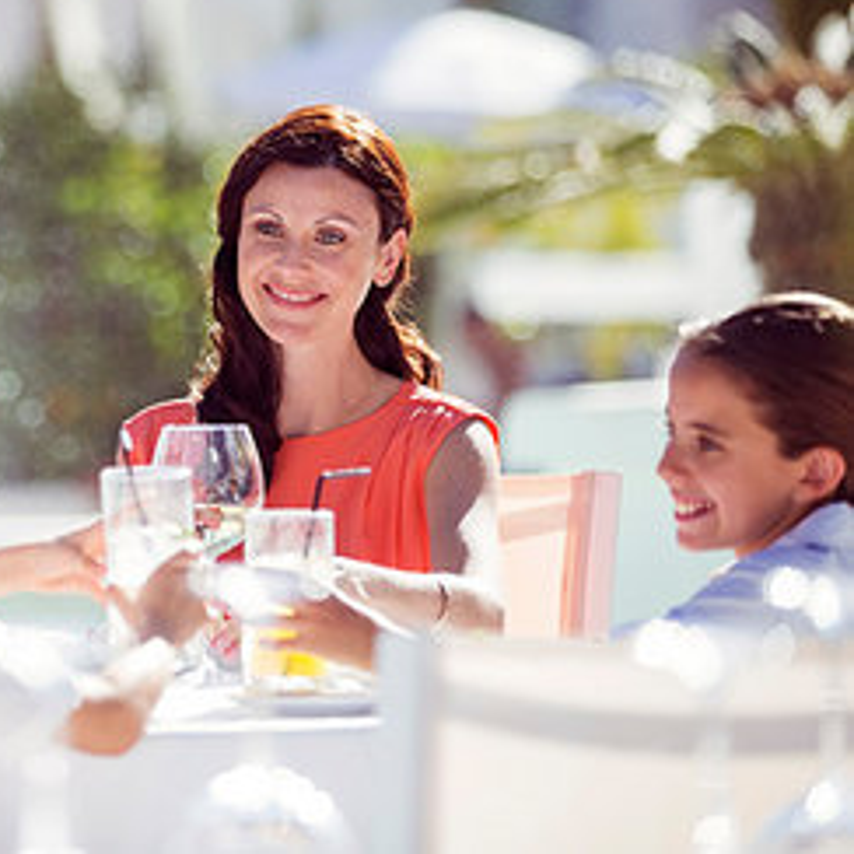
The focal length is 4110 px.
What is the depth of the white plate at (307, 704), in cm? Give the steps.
Edge pixels: (241, 704), (376, 704)
Actual size ≈ 15.0 cm
Size in pixels = 376 − 241 = 135 px
Depth = focal length × actual size / size in pixels = 4110 × 15.0 / 135 = 456.7 cm
